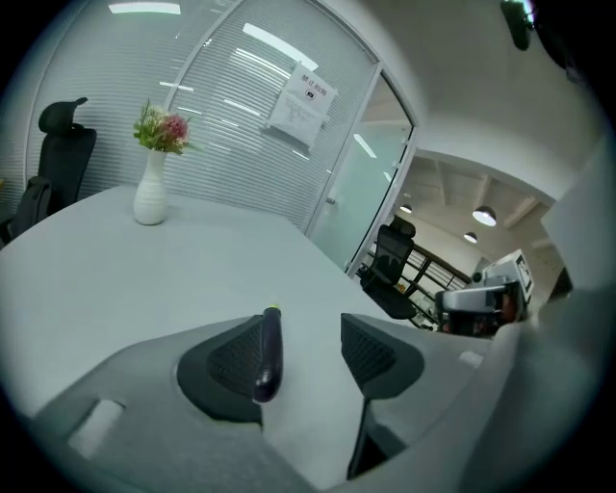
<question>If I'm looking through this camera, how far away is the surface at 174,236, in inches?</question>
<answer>12.6</answer>
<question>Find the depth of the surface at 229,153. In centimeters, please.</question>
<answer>66.8</answer>
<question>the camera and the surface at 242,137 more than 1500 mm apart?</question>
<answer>no</answer>
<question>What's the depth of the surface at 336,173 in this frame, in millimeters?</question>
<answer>1075</answer>
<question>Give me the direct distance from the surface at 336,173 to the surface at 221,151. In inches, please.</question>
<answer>32.3</answer>
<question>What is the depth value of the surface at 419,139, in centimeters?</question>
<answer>138.5</answer>
